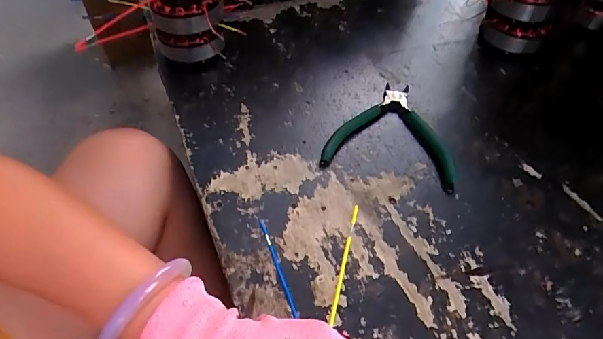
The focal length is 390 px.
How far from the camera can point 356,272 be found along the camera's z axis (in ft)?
1.074

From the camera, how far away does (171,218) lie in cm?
41.6

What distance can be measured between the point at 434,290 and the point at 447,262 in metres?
0.030

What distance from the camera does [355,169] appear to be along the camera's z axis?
402 millimetres

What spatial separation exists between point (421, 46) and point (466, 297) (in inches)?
13.89

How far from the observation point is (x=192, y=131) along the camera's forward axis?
428mm

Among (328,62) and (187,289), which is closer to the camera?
(187,289)

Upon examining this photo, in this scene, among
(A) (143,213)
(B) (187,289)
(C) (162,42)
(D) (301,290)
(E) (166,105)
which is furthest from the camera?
(E) (166,105)

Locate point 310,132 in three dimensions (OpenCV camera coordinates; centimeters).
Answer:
(0.9, -4.1, 43.2)

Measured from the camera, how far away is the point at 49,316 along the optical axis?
388 millimetres

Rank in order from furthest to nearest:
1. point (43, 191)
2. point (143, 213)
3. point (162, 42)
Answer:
point (162, 42) → point (143, 213) → point (43, 191)

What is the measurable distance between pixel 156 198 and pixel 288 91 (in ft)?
0.643

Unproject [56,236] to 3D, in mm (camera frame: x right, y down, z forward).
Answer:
(-155, 42, 245)

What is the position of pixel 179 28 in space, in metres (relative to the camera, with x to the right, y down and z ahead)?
(-0.150, -0.173, 0.474)

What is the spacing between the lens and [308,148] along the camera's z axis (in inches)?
16.52

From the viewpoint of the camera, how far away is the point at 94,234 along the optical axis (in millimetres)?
251

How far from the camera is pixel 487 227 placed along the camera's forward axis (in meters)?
0.360

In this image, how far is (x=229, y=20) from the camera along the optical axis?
0.520 m

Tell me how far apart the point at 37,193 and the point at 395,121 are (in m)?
0.346

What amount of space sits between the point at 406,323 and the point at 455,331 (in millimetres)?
36

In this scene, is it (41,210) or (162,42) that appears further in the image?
(162,42)

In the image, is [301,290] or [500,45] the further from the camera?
[500,45]
